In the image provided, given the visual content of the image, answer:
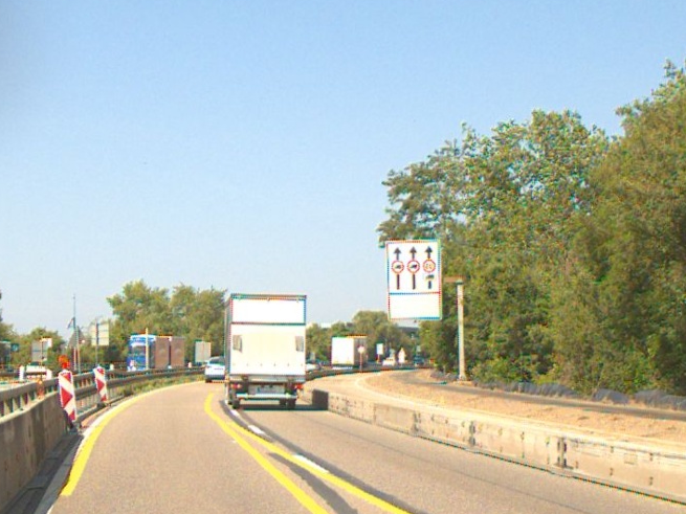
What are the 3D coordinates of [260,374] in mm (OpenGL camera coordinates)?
(-2466, -3335, -50115)

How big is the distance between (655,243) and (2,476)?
35.6 meters

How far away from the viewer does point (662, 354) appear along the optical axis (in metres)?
54.4

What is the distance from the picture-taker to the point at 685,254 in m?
49.4

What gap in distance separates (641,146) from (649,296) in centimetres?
725

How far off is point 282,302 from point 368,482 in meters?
29.0

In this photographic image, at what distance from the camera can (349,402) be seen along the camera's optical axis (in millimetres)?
46162

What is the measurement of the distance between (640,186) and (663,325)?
5.45 meters

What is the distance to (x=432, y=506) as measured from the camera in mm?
18300

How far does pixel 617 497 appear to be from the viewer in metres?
19.7

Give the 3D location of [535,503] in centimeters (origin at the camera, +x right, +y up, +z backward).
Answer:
(215, -262, -1898)

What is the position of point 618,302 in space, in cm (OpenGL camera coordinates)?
(874, -138, -5448)

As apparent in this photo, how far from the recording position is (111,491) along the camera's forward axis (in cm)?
1991

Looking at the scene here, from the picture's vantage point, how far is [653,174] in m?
49.5

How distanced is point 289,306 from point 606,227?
1160 cm

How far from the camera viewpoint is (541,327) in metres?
79.2

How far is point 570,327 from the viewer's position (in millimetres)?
70571
